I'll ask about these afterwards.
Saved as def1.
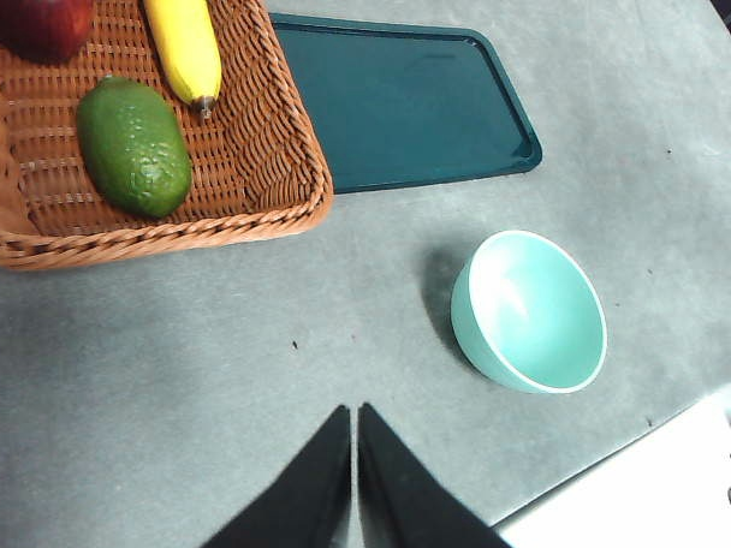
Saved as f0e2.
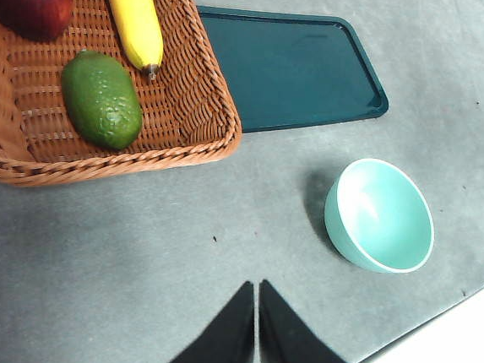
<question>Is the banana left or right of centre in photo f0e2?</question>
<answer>Left</answer>
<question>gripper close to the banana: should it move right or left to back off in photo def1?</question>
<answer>Right</answer>
